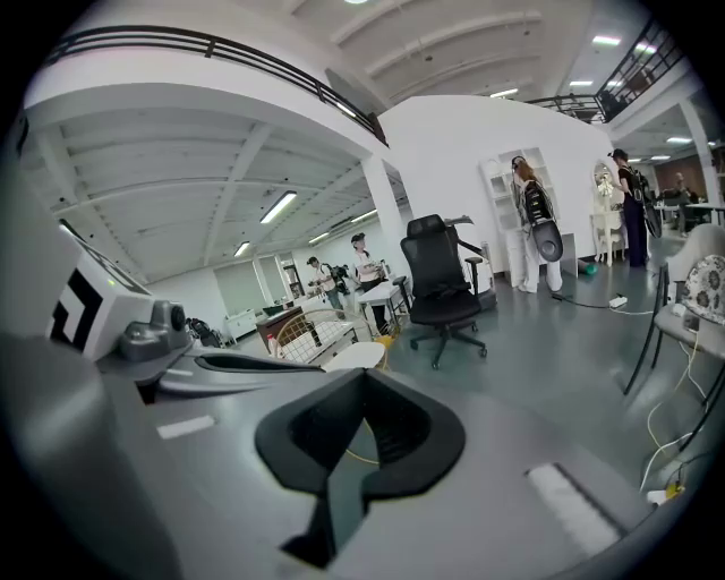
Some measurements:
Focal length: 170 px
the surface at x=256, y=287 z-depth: 17.0 feet.
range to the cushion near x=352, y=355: 2.6 feet.
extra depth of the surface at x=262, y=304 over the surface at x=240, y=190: 10.5 feet.
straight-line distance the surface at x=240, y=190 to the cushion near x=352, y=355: 9.3 feet.
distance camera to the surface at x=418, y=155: 7.7 feet.
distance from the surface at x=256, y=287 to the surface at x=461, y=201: 19.7 feet.
